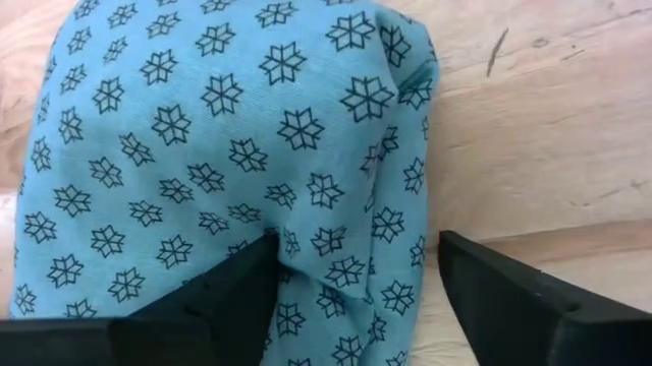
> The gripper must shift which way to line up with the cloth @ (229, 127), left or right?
left
